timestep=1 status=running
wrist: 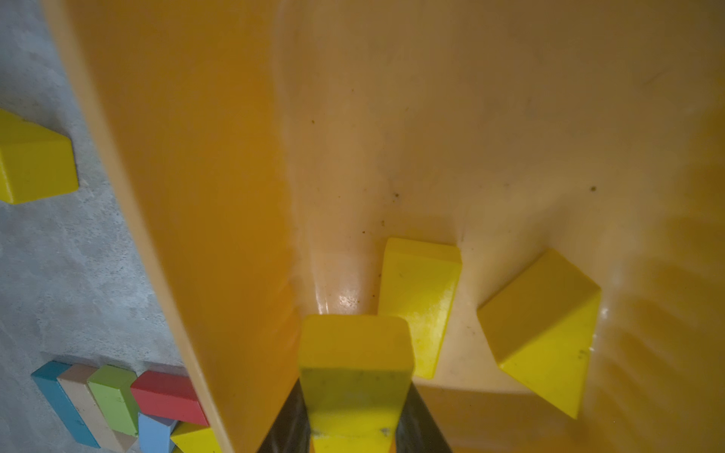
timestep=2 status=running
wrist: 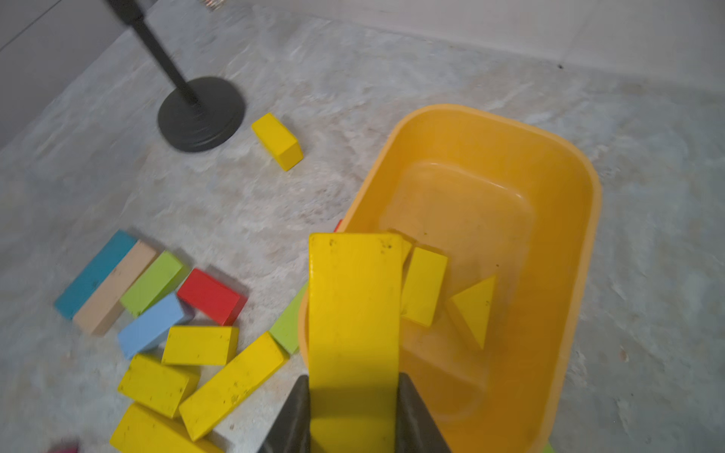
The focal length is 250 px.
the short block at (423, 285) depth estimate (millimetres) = 222
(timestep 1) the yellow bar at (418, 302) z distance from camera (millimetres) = 107
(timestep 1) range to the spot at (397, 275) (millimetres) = 105
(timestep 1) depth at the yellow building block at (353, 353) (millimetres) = 70
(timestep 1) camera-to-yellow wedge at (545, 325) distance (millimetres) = 90
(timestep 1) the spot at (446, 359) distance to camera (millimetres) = 138
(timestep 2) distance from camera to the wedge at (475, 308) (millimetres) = 200
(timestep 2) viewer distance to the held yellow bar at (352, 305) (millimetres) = 82
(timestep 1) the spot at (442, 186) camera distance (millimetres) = 103
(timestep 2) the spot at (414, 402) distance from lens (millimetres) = 77
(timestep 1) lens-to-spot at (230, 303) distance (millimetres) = 96
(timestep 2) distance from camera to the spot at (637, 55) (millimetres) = 304
